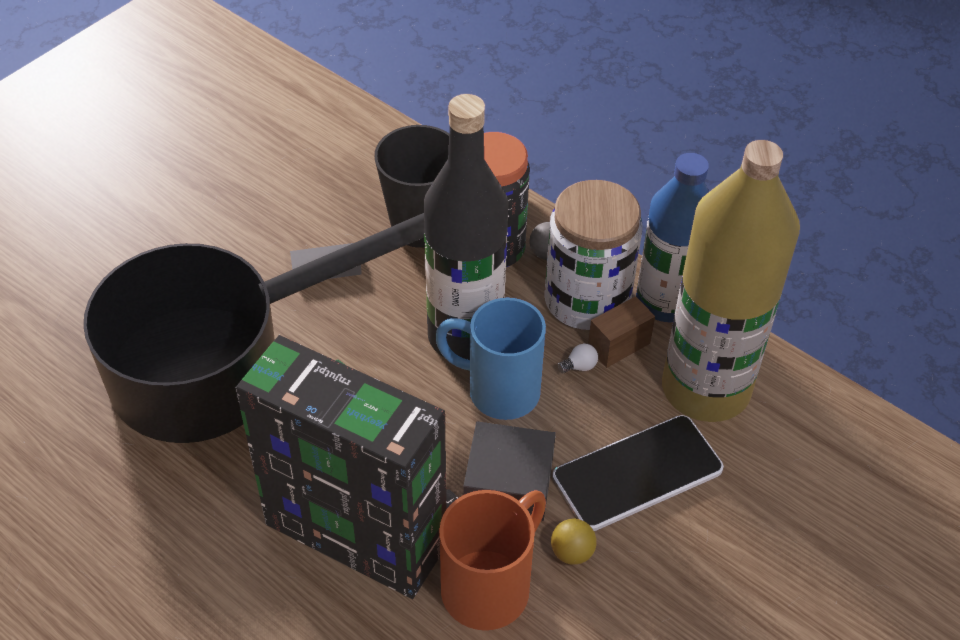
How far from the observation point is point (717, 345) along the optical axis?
1172 mm

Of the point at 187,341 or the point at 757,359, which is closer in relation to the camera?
the point at 757,359

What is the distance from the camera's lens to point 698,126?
2.44 metres

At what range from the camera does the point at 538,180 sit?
234.4cm

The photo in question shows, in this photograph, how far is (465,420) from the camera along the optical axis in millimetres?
1259

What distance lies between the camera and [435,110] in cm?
245.7

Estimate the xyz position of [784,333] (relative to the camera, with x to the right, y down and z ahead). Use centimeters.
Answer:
(49.2, 2.2, 213.1)

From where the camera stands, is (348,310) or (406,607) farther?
(348,310)

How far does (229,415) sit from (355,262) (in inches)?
7.29

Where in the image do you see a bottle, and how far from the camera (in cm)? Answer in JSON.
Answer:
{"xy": [731, 288], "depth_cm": 111.2}

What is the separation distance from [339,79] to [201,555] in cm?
64.3

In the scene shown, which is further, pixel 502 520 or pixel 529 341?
pixel 529 341

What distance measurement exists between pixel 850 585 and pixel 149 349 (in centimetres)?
69.8

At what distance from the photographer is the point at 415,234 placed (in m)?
1.25

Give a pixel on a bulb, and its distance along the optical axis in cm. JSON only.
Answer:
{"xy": [580, 359], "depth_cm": 128.0}

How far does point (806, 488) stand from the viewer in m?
1.22

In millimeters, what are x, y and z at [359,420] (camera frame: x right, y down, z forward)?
(-92, 76, 1003)

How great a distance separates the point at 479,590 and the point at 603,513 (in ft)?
0.56

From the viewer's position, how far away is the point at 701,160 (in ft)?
3.98
